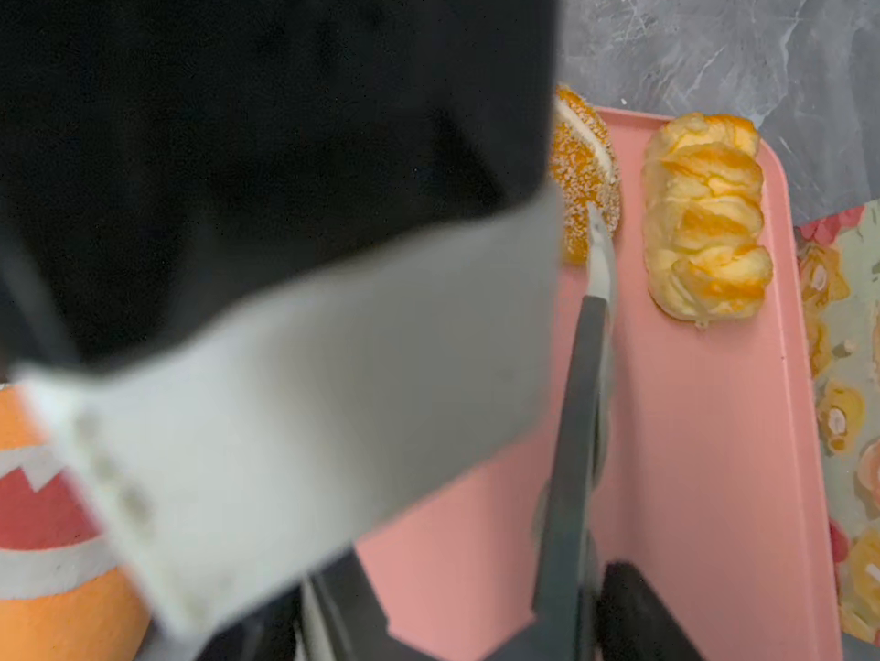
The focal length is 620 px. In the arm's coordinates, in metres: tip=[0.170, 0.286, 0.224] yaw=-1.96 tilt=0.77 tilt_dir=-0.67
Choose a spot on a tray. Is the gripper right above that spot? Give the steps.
Tray: pixel (710, 492)
Going straight down, the gripper lands at: (437, 594)
Error right in the image ≈ 0.209 m
Error up in the image ≈ -0.011 m (measured parallel to the ground, though from here the point appears above the landing spot)
Image right, in the arm's axes = (cos(yaw), sin(yaw)) = (cos(-1.96), sin(-1.96)) = (-0.379, -0.925)
Image up, in the arm's axes = (-sin(yaw), cos(yaw)) = (0.925, -0.379)
Move = error right × image right + error up × image up = 0.209 × (-0.379, -0.925) + (-0.011) × (0.925, -0.379) = (-0.089, -0.189) m
New position = tip + move = (0.170, 0.286) + (-0.089, -0.189) = (0.081, 0.097) m
Distance to move = √((-0.089)² + (-0.189)²) = 0.209 m
Lined up (within 0.02 m)? 0.209 ≥ 0.02, so no
